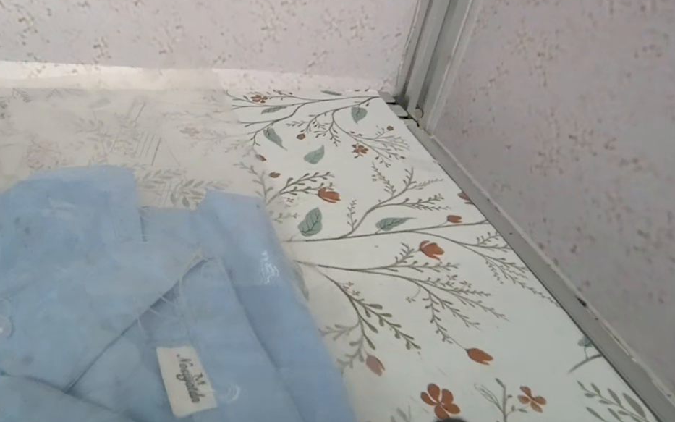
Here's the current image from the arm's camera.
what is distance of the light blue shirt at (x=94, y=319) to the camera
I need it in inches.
About 8.0 inches.
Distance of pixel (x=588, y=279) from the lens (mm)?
About 427 millimeters.
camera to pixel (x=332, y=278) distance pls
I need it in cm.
About 30.6 centimeters.
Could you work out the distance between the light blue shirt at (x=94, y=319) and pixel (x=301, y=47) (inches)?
About 15.2 inches.
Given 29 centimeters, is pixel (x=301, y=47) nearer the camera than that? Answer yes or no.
No.
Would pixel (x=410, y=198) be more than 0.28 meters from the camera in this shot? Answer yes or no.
Yes.
